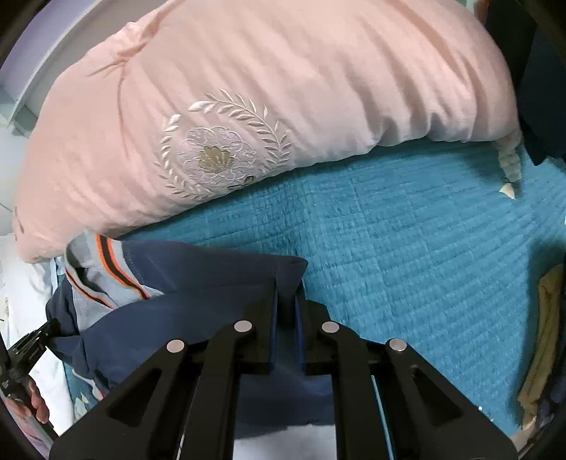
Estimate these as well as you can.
How far into the scene is the teal quilted bedspread seen at column 407, row 248, counting from the camera? Reply in plain English.
Roughly 22.6 centimetres from the viewpoint.
What's the range from the camera to the jacket seen at column 177, row 301? Reply in plain English.
Looks like 16.3 centimetres.
Between the point at column 350, row 314 and the point at column 380, row 201, which is at greater depth? Reply in plain English.
Farther: the point at column 380, row 201
Is the point at column 349, row 229 at a shallower depth than the point at column 148, row 351? Reply YES or NO.
NO
Which one's further back, the point at column 398, row 149 or the point at column 436, row 327? Reply in plain English.
The point at column 398, row 149 is farther.
So how far away from us is the point at column 466, row 176 in this picture? Reply in plain English.
23.3 centimetres, roughly.
